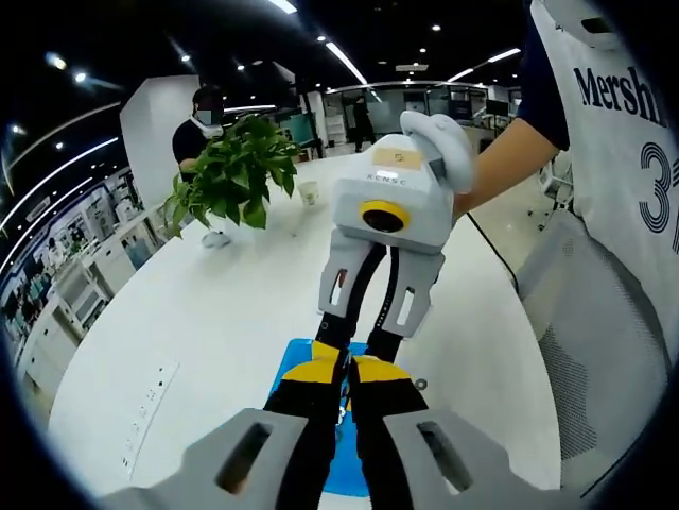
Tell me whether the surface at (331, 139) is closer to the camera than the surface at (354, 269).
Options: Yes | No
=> No
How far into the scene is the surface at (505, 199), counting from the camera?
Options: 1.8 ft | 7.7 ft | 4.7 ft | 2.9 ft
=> 7.7 ft
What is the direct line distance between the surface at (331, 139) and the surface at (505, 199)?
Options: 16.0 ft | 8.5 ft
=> 16.0 ft
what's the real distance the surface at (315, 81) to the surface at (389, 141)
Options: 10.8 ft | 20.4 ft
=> 20.4 ft
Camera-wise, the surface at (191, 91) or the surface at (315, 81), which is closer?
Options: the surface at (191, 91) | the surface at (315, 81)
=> the surface at (191, 91)
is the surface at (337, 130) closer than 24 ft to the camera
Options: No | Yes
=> Yes
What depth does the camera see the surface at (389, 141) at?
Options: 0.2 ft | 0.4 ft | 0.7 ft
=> 0.4 ft
